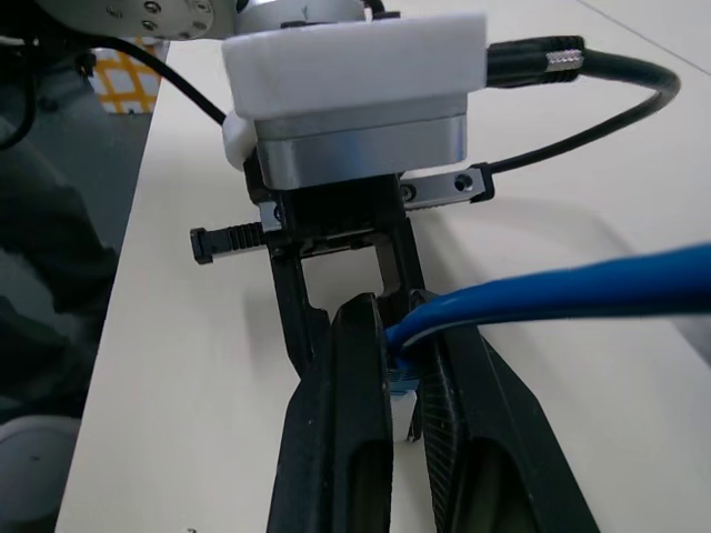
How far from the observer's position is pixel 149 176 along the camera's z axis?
0.269 metres

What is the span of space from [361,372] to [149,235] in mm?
202

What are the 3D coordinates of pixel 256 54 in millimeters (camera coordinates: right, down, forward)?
(-17, -38, 77)

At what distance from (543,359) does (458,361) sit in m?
0.120

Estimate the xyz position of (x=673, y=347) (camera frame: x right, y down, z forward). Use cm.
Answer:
(12.7, 3.0, 17.1)

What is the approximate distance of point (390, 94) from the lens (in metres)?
0.081

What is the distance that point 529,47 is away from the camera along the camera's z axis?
9.8 cm

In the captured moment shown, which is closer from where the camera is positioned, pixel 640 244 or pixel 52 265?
pixel 640 244

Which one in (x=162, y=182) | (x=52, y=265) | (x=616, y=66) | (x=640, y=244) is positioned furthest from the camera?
(x=52, y=265)

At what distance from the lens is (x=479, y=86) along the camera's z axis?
0.276 ft

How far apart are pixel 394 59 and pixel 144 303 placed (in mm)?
173

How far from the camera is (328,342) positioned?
7.6cm

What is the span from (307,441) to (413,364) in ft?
0.093

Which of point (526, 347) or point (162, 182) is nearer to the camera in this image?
point (526, 347)

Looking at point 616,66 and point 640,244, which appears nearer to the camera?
point 616,66

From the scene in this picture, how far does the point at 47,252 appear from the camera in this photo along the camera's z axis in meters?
0.814

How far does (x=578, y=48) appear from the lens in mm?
99

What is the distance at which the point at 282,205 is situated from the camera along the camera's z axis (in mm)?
130

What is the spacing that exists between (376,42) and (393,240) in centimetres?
7.2

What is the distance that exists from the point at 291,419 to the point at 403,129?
5.9 centimetres

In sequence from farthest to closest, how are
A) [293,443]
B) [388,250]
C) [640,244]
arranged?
[640,244] → [388,250] → [293,443]

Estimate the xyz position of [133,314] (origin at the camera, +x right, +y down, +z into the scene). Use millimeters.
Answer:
(-100, 20, 201)

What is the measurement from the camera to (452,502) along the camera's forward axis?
0.210 feet
